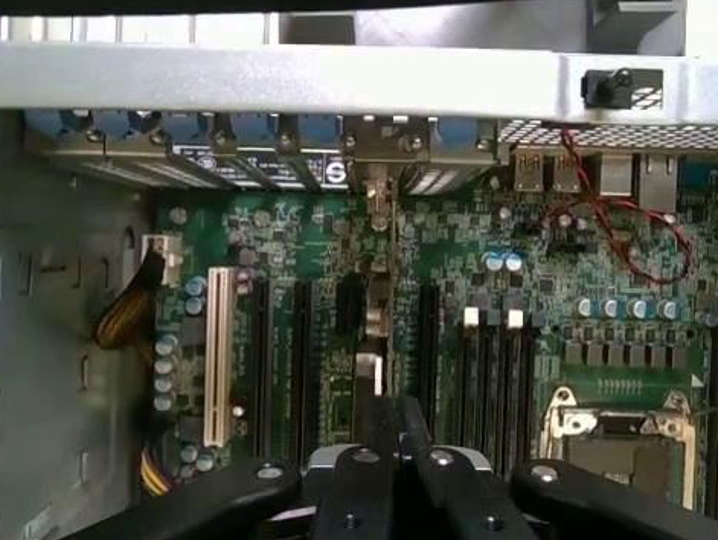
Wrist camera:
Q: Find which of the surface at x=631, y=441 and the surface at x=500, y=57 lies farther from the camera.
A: the surface at x=631, y=441
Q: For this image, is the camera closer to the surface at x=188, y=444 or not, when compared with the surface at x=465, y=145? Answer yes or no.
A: no
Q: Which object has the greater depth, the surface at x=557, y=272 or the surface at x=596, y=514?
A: the surface at x=557, y=272
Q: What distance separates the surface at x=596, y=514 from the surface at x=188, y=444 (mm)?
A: 237 mm
